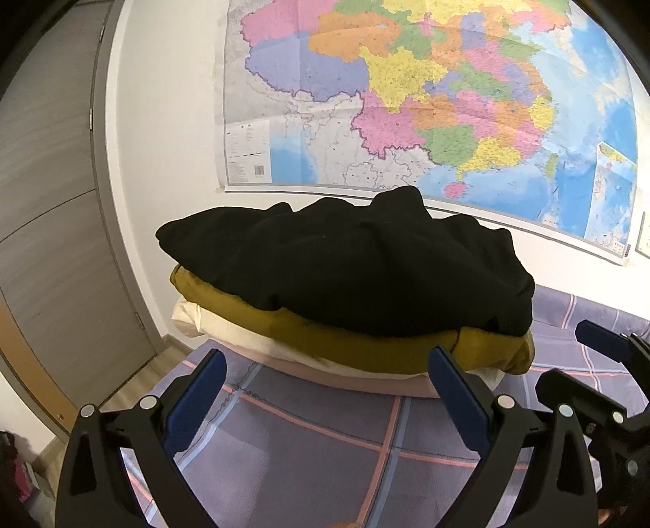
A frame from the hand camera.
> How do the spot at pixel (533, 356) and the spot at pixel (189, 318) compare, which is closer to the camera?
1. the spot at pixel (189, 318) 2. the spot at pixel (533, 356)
2. the spot at pixel (533, 356)
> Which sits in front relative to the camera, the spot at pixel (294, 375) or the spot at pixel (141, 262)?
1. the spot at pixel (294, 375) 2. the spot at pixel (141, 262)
1. the spot at pixel (294, 375)
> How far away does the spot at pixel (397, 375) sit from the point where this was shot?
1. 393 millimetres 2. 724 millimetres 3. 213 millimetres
3. 213 millimetres
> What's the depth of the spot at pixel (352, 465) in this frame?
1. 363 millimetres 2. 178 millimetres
2. 178 millimetres
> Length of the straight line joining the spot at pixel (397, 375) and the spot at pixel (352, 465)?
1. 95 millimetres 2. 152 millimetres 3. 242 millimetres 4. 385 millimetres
1. 95 millimetres
